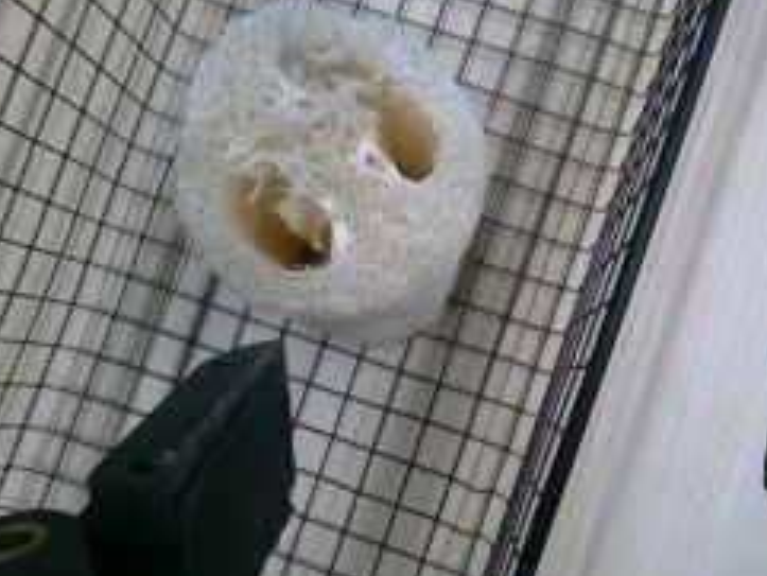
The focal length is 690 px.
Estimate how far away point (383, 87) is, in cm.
13.3
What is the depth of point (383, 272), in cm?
13.9
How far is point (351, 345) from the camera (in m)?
0.213
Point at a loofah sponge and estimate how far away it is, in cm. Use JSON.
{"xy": [332, 138], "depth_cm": 13.5}
